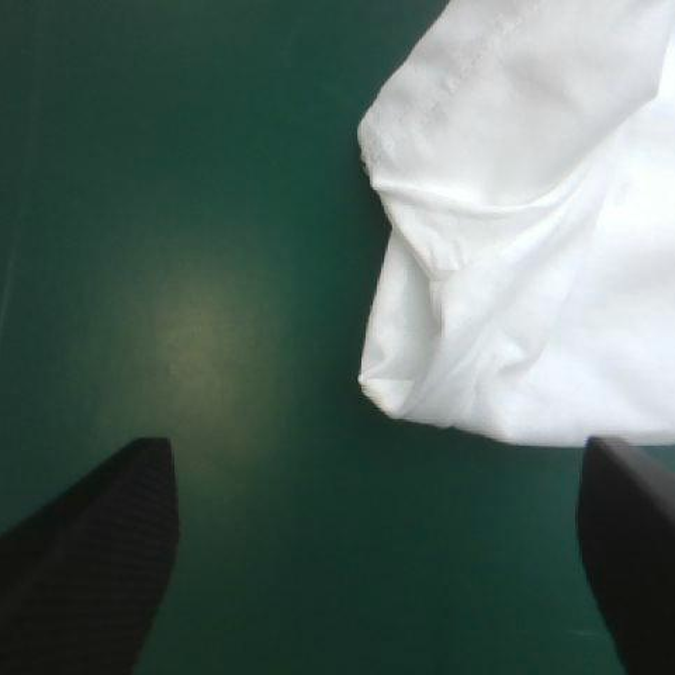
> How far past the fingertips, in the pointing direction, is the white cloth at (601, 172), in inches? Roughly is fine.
4 inches ahead.
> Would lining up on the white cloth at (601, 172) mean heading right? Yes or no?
yes
